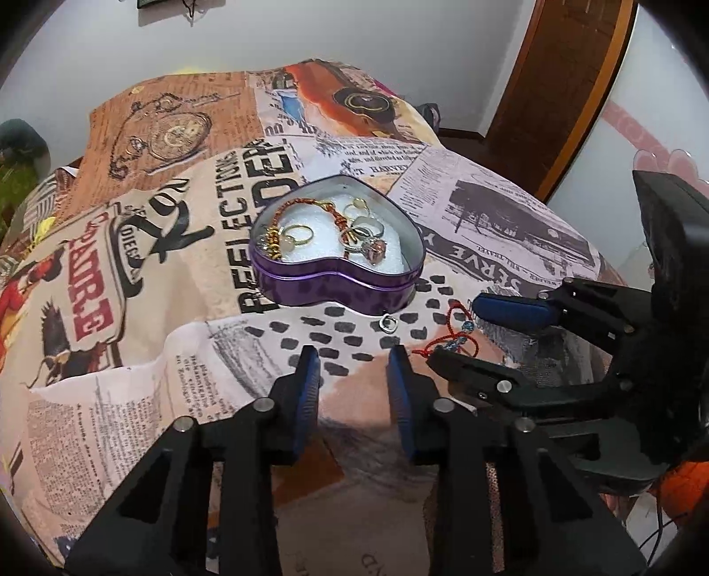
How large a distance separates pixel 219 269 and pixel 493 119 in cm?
225.6

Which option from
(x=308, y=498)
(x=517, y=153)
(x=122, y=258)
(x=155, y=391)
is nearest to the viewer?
(x=308, y=498)

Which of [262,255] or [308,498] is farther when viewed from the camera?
[262,255]

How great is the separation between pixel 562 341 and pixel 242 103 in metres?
0.593

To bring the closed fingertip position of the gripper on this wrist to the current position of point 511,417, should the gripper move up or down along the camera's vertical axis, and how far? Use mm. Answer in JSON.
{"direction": "down", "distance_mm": 18}

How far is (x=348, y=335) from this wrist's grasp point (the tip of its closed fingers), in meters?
0.019

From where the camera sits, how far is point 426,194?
9.74 inches

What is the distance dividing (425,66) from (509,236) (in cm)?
166.7

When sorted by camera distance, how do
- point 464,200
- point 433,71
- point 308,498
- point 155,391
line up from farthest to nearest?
point 433,71, point 464,200, point 155,391, point 308,498

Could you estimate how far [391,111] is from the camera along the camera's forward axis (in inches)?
21.82

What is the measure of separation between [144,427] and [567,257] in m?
0.351

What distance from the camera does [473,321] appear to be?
0.161 meters

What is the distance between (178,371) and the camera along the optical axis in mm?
107

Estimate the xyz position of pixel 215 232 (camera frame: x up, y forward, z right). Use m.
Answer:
(0.038, 0.172, -0.099)

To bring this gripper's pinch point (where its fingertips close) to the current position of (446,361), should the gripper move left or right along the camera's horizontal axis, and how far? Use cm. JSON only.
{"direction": "right", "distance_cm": 4.7}

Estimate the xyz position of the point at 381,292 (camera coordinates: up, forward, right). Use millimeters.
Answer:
(-3, 142, 14)

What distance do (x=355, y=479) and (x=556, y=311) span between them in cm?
13.8

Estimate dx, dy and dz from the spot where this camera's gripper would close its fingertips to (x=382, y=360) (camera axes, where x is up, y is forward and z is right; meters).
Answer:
(-0.004, 0.009, 0.014)

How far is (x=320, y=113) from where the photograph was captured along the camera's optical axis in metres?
0.491

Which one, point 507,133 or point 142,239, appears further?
point 507,133

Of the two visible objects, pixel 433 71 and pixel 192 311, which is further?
pixel 433 71

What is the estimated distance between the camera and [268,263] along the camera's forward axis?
0.437ft

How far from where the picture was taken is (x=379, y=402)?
0.394ft

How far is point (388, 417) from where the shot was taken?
0.377 feet

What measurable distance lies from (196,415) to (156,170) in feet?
1.378

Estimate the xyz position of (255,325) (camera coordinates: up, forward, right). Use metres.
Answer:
(-0.021, 0.137, -0.053)

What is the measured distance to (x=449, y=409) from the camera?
0.074 meters
